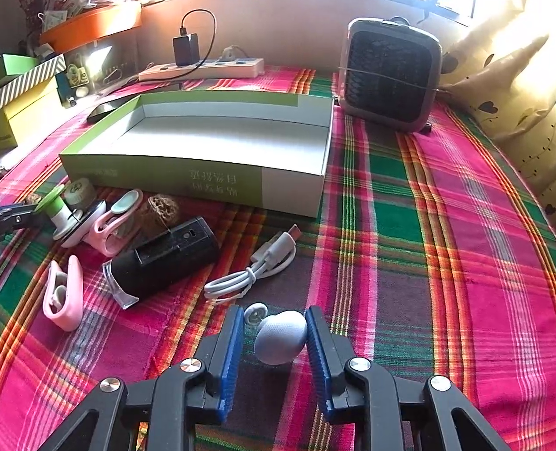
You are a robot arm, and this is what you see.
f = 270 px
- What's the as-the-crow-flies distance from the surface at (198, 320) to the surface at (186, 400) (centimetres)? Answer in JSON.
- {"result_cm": 7.2}
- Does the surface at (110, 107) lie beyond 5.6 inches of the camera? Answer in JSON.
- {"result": true}
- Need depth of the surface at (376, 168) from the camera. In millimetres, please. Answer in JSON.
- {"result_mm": 231}
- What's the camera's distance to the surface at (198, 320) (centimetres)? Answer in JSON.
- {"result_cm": 12.9}
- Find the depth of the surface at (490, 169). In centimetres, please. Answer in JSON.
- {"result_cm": 26.3}
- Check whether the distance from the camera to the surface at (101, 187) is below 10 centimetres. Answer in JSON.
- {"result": false}
